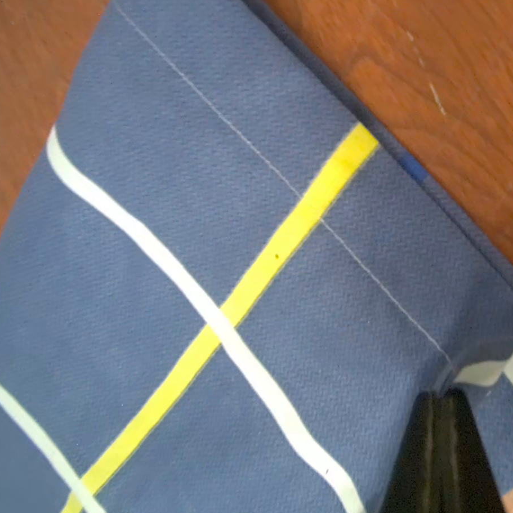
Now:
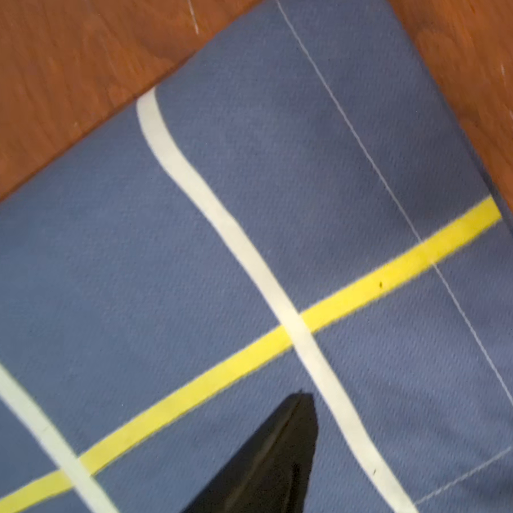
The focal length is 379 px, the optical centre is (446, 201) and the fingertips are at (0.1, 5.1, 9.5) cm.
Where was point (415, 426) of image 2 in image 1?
[355, 417]
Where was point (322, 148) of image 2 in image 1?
[182, 124]
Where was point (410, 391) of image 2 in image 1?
[342, 376]
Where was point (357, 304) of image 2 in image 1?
[263, 285]
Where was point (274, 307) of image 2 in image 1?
[197, 306]
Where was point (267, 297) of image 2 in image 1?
[189, 297]
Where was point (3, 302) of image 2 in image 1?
[1, 341]
